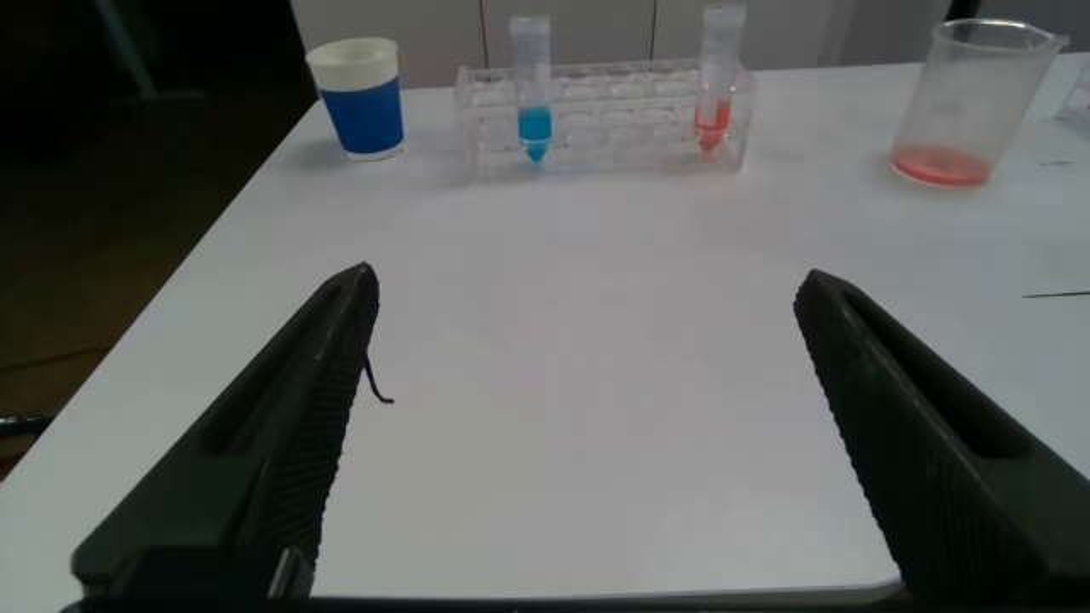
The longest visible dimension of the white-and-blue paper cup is 10.5 cm.
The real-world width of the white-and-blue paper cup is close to 6.3 cm.
